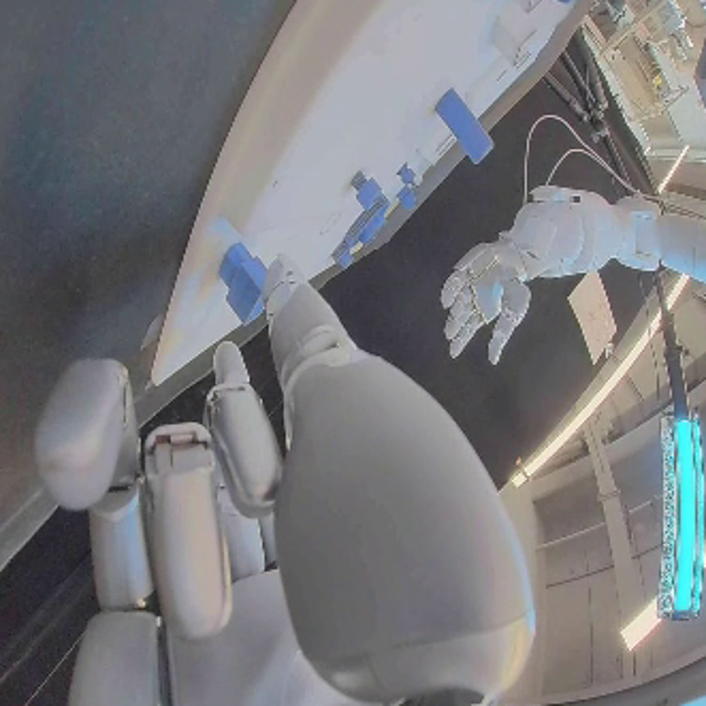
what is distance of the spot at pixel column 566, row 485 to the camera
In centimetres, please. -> approx. 244.8 cm
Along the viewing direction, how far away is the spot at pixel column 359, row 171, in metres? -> approx. 0.144 m
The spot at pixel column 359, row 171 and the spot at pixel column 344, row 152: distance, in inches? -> approx. 1.4 in
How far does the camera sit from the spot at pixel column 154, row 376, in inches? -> approx. 5.8 in
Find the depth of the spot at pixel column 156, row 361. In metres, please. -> approx. 0.138 m
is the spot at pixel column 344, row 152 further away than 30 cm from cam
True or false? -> false
